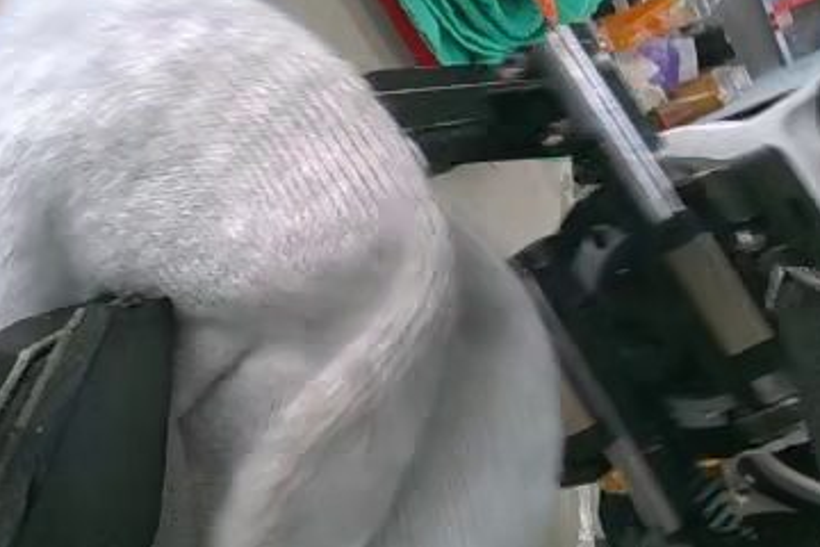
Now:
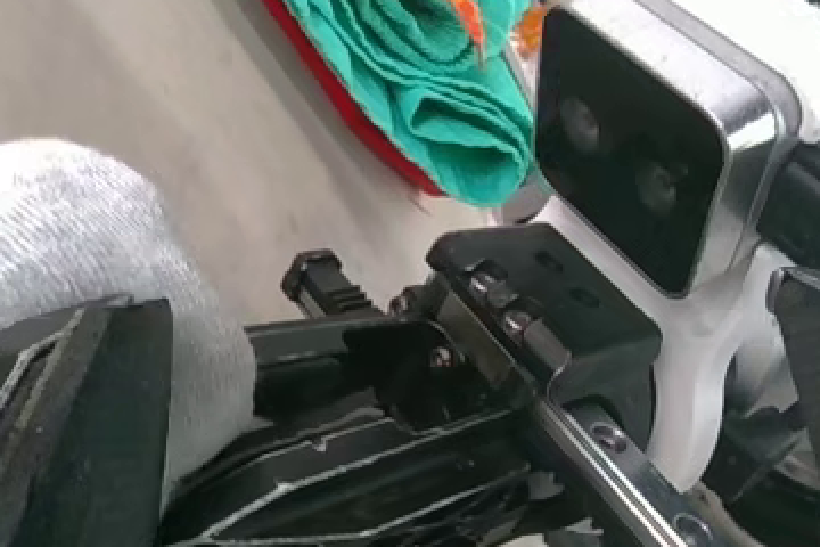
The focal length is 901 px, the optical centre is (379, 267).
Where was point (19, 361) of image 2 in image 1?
on the gripper
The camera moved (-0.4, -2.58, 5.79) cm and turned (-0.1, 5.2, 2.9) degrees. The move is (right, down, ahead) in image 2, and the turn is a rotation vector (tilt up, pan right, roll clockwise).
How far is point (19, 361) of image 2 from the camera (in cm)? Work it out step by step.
Same point in image 1: it moves with the camera, so can't triangulate
Depth by eye ~ 7.5 cm
